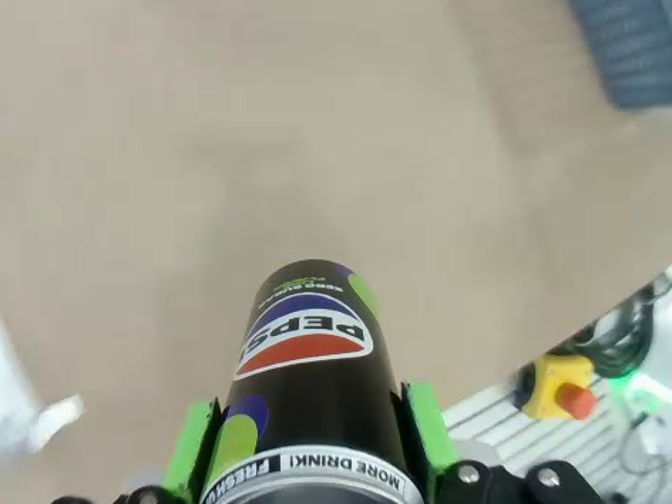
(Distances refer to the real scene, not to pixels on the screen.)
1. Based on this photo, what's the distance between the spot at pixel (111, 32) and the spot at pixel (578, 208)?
445 mm.
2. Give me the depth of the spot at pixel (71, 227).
360 mm.
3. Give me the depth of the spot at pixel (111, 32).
355 mm.
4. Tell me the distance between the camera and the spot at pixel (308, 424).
107 mm.
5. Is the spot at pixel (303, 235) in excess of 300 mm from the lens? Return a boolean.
True
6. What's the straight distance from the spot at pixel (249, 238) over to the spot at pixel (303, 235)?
43 mm.
